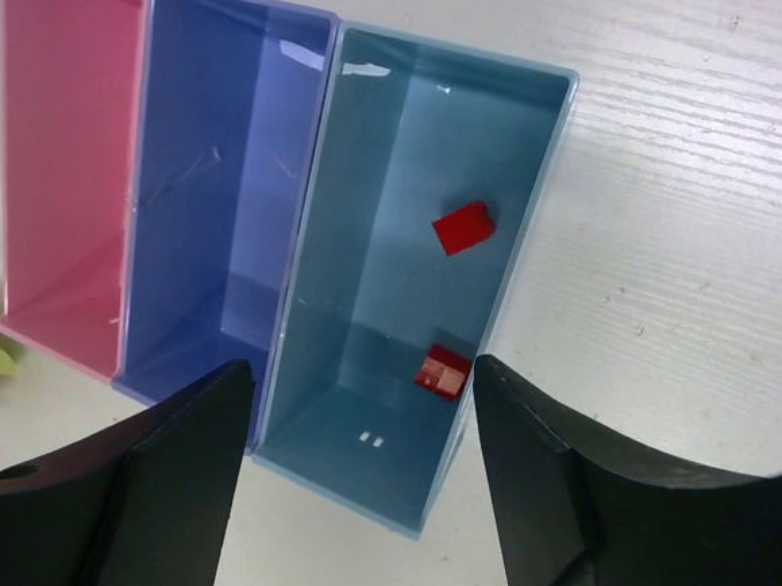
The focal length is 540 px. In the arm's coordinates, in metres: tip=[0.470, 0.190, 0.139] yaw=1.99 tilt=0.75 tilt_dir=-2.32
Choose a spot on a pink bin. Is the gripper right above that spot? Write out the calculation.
Pink bin: pixel (73, 24)
Where the gripper would land: (448, 300)
Offset right in the picture ≈ -0.162 m
Offset up in the picture ≈ 0.125 m
Picture right, in the arm's axes = (cos(yaw), sin(yaw)) = (cos(1.99), sin(1.99)) = (-0.407, 0.913)
Picture up, in the arm's axes = (-sin(yaw), cos(yaw)) = (-0.913, -0.407)
Move = offset right * picture right + offset up * picture up = -0.162 * (-0.407, 0.913) + 0.125 * (-0.913, -0.407) = (-0.048, -0.199) m
Target = tip + move = (0.470, 0.190) + (-0.048, -0.199) = (0.422, -0.009) m
Distance to move = sqrt((-0.048)^2 + (-0.199)^2) = 0.205 m
Lined up (within 0.02 m)? 0.205 >= 0.02, so no
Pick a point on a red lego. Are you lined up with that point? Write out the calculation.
Red lego: pixel (469, 224)
Where the gripper would land: (448, 300)
Offset right in the picture ≈ 0.012 m
Offset up in the picture ≈ 0.035 m
Picture right, in the arm's axes = (cos(yaw), sin(yaw)) = (cos(1.99), sin(1.99)) = (-0.407, 0.913)
Picture up, in the arm's axes = (-sin(yaw), cos(yaw)) = (-0.913, -0.407)
Move = offset right * picture right + offset up * picture up = 0.012 * (-0.407, 0.913) + 0.035 * (-0.913, -0.407) = (-0.037, -0.003) m
Target = tip + move = (0.470, 0.190) + (-0.037, -0.003) = (0.433, 0.187) m
Distance to move = sqrt((-0.037)^2 + (-0.003)^2) = 0.037 m
Lined up (within 0.02 m)? 0.037 >= 0.02, so no
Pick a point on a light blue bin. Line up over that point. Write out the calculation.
Light blue bin: pixel (436, 127)
Where the gripper would land: (448, 300)
Offset right in the picture ≈ -0.005 m
Offset up in the picture ≈ 0.075 m
Picture right, in the arm's axes = (cos(yaw), sin(yaw)) = (cos(1.99), sin(1.99)) = (-0.407, 0.913)
Picture up, in the arm's axes = (-sin(yaw), cos(yaw)) = (-0.913, -0.407)
Move = offset right * picture right + offset up * picture up = -0.005 * (-0.407, 0.913) + 0.075 * (-0.913, -0.407) = (-0.066, -0.035) m
Target = tip + move = (0.470, 0.190) + (-0.066, -0.035) = (0.404, 0.155) m
Distance to move = sqrt((-0.066)^2 + (-0.035)^2) = 0.075 m
Already lined up (within 0.02 m)? 0.075 >= 0.02, so no
